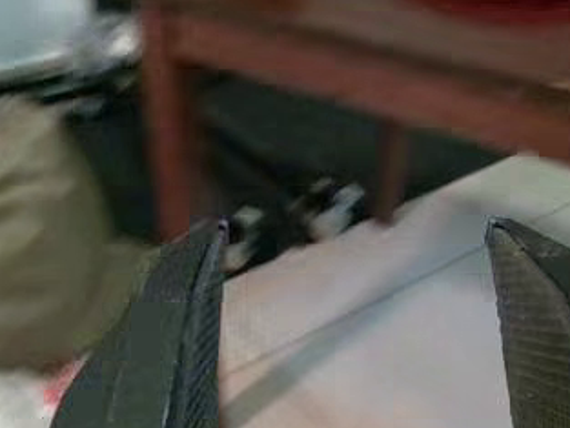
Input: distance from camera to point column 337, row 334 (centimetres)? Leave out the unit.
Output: 118.4
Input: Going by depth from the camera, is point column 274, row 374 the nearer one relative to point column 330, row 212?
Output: yes
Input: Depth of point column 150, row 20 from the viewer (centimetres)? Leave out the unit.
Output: 72.1
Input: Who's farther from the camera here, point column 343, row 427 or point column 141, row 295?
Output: point column 343, row 427
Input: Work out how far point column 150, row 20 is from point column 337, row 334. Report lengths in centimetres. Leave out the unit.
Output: 63.7
